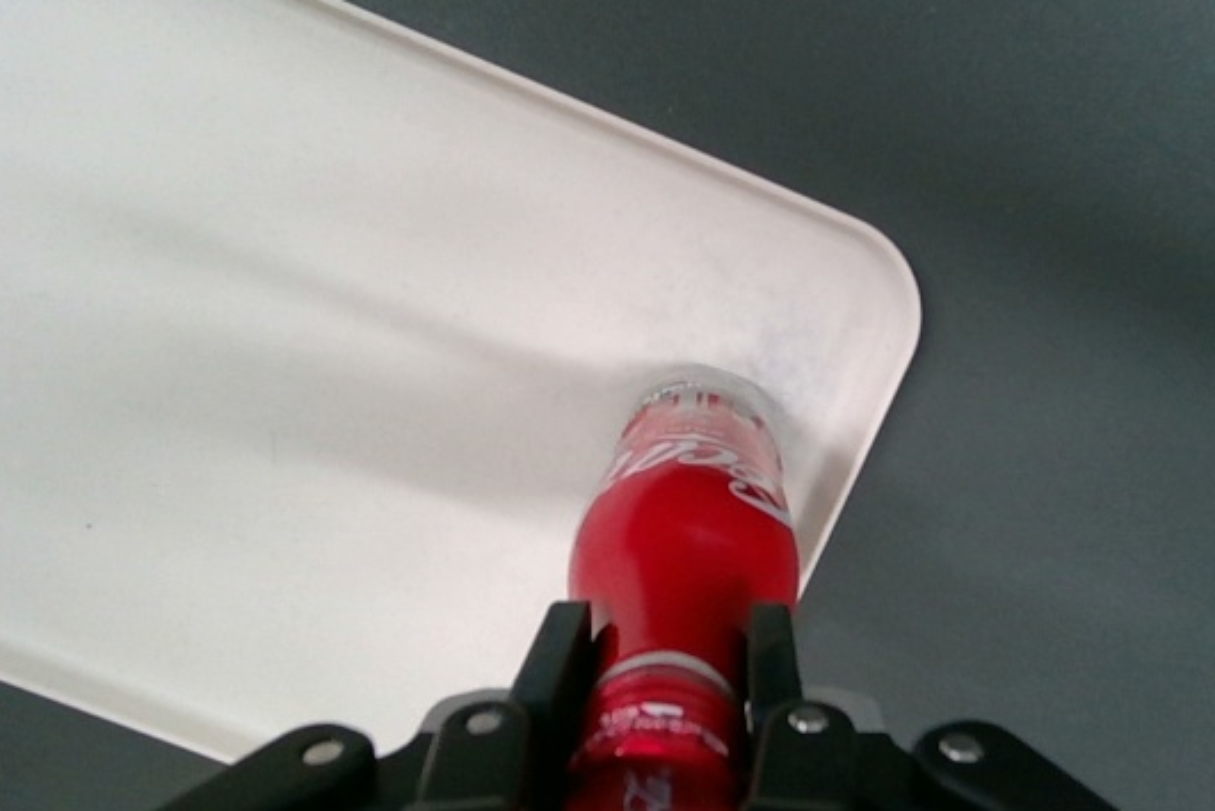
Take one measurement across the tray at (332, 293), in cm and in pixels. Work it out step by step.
Physical size ≈ 27.2 cm
Edges: (170, 739), (461, 54)
Size in the image = √((461 − 170)² + (739 − 54)²) = 744 px
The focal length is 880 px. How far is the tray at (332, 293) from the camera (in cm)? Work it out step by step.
Depth = focal length × physical size / size in the image = 880 × 27.2 / 744 = 32.2 cm
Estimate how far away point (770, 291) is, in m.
0.299
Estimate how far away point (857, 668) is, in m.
0.321
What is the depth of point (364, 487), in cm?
31.0
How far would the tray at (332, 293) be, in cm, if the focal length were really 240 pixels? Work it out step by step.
Depth = focal length × physical size / size in the image = 240 × 27.2 / 744 = 8.8 cm
